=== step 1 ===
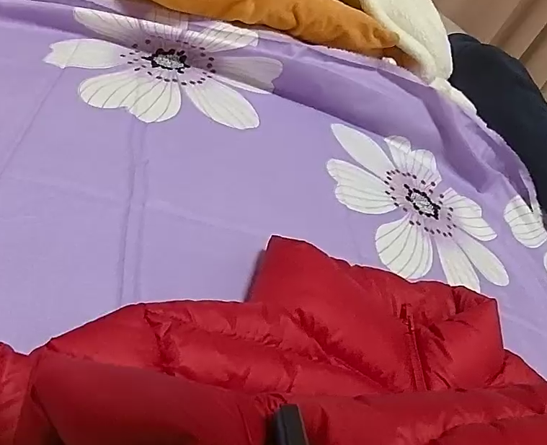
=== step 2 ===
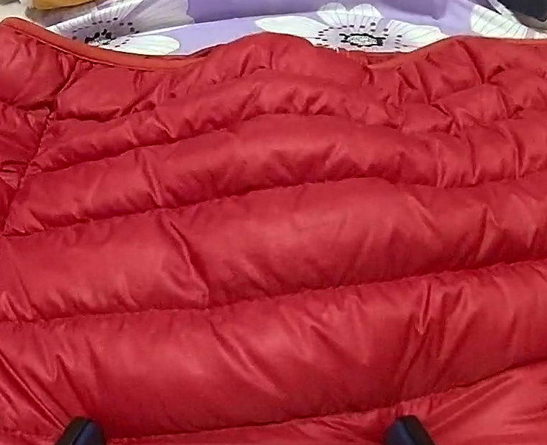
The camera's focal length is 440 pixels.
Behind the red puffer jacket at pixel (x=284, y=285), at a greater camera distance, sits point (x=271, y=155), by 0.021 meters.
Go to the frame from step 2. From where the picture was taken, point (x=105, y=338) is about 0.108 meters away.
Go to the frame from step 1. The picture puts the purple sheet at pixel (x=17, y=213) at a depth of 0.233 meters.
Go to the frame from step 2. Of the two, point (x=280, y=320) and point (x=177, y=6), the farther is point (x=177, y=6).
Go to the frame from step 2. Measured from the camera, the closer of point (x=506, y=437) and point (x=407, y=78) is point (x=506, y=437).
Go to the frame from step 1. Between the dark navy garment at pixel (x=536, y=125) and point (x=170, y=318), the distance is 0.605 meters.
